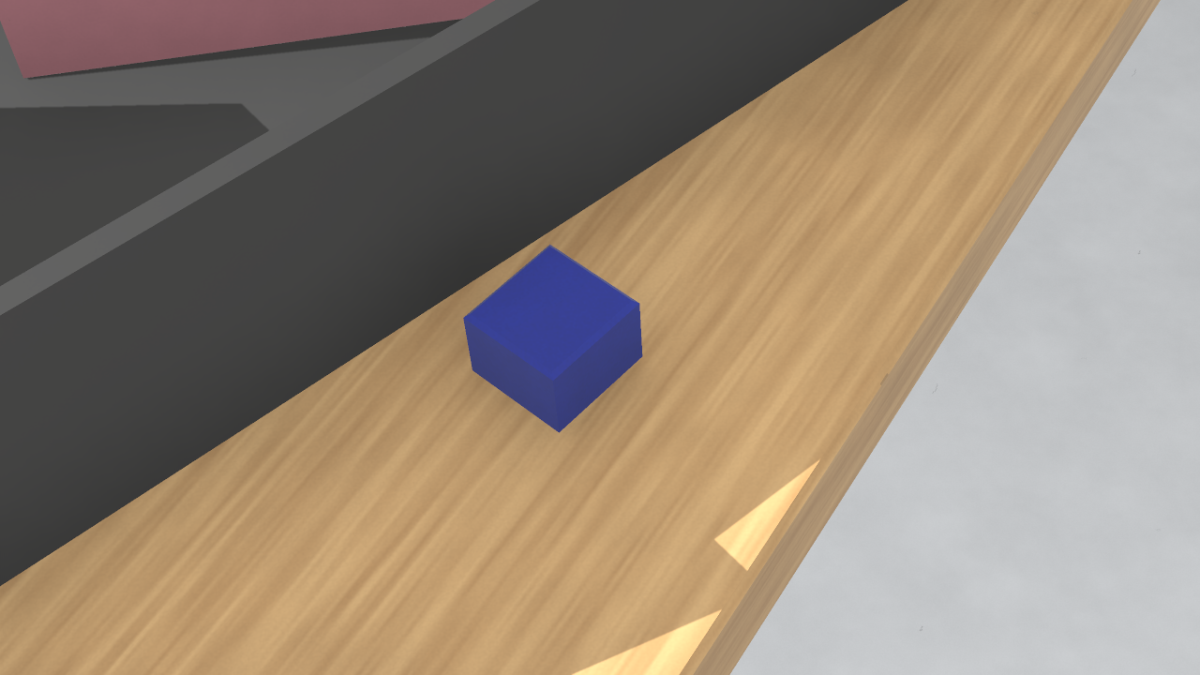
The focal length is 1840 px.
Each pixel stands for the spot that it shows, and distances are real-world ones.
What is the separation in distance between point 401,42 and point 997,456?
726mm

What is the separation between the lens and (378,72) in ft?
1.32

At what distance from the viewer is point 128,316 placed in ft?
1.27

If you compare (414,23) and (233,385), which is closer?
(233,385)

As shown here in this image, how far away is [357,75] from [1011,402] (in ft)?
2.49

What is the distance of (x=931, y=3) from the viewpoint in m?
0.52

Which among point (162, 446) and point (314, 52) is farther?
point (314, 52)

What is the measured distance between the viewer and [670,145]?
0.48m

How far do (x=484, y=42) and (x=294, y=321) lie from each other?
0.256 ft

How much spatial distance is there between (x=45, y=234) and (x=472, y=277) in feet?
0.37

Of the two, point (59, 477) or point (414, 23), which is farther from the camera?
point (414, 23)

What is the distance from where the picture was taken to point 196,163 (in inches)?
19.23

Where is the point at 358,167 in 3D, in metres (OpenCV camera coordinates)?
(-0.054, -0.038, 0.407)

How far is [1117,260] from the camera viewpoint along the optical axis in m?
1.25

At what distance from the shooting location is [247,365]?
1.388 ft

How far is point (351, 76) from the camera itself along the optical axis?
1.662 feet

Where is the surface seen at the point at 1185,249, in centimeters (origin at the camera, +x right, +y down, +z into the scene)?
(39.9, -6.0, 125.1)
